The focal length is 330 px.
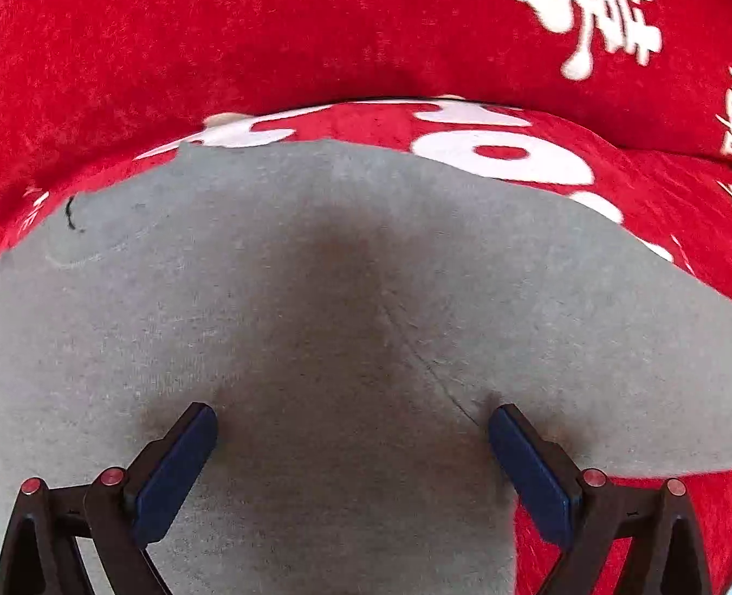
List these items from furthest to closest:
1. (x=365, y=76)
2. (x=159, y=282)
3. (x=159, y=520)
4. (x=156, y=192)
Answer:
(x=365, y=76), (x=156, y=192), (x=159, y=282), (x=159, y=520)

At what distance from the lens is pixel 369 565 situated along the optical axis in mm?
85

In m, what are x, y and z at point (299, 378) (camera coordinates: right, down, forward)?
(-0.024, 0.030, 0.119)

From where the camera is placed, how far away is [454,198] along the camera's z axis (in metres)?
0.159

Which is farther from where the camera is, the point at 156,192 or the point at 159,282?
the point at 156,192

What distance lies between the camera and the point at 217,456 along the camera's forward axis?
0.339ft

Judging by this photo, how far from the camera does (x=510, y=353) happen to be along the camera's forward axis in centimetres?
11.9

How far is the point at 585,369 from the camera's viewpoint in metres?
0.113

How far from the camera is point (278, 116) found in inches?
9.17

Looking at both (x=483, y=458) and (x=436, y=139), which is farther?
(x=436, y=139)

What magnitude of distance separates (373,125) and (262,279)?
0.150 meters

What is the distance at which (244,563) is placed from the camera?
84mm

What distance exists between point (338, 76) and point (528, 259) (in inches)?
7.13

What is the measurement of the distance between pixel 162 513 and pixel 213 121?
0.267m

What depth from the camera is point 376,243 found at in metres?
0.147

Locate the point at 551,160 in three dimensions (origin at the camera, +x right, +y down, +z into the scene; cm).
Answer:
(13.5, -10.0, 20.2)

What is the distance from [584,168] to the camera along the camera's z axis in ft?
0.657

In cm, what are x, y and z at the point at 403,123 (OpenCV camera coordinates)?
(2.8, -12.7, 22.1)

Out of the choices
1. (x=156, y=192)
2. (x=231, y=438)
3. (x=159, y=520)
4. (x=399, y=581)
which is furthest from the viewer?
(x=156, y=192)

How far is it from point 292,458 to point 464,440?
2.38 inches

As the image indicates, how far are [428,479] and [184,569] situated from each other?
0.099 m

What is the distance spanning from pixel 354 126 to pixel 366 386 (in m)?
0.186
